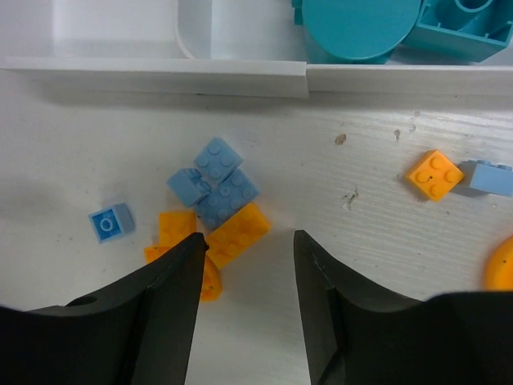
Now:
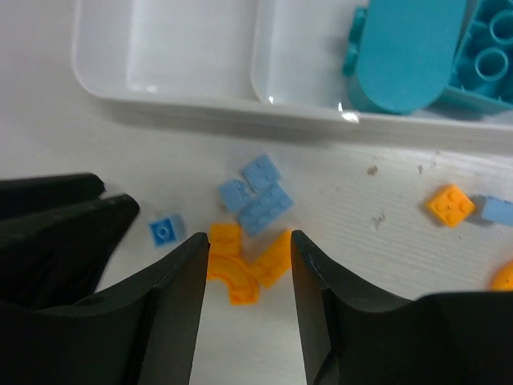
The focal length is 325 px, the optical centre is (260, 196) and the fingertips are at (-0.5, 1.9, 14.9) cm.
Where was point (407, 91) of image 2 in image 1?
[368, 31]
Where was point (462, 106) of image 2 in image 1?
[443, 50]
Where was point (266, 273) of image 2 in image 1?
[231, 262]
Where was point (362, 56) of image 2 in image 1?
out of view
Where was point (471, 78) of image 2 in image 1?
[452, 13]
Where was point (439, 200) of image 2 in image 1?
[421, 169]
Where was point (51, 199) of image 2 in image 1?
out of view
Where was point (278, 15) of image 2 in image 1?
out of view
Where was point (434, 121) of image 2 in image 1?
[407, 68]
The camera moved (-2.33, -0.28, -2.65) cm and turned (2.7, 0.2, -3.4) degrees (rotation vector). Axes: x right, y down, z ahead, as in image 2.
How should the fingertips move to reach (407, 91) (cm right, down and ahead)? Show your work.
Match in image 1: (368, 31)
Lens distortion: small
Without the rotation = (368, 31) rotated by (-2.7, -0.2, 3.4) degrees = (373, 56)
Disparity in y = 56 - 91 = -35 px
Pixels from centre = 56 - 196 = -140 px
Depth = (focal length * move down - pixels from centre * move ahead) / disparity = (325 * (-0.28) - (-140) * (-2.65)) / (-35) = (-91 - 371) / (-35) = -462 / (-35) = 13.2 cm
Right of the camera = (x - centre x) * depth / focal length = (407 - 260) * 13.2 / 325 = 6.0 cm
Down from the camera = (y - centre y) * depth / focal length = (91 - 196) * 13.2 / 325 = -4.3 cm
From the fingertips = (right, down, depth) - fingertips = (6.0, -4.3, 13.2) - (-0.5, 1.9, 14.9) = (6.5, -6.2, -1.7) cm
Would the fingertips close on that exact spot? no
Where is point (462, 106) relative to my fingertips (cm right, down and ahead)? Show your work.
Match in image 1: (443, 50)
Lens distortion: small
Without the rotation = (443, 50) rotated by (-2.7, -0.2, 3.4) degrees = (446, 79)
Disparity in y = 79 - 106 = -27 px
Pixels from centre = 79 - 196 = -117 px
Depth = (focal length * move down - pixels from centre * move ahead) / disparity = (325 * (-0.28) - (-117) * (-2.65)) / (-27) = (-91 - 310.05) / (-27) = -401.05 / (-27) = 14.9 cm
Right of the camera ≈ 9.4 cm
Down from the camera ≈ -4.2 cm
From the fingertips = (right, down, depth) - fingertips = (9.4, -4.2, 14.9) - (-0.5, 1.9, 14.9) = (9.9, -6.1, 0.0) cm
Would the fingertips close on that exact spot? no
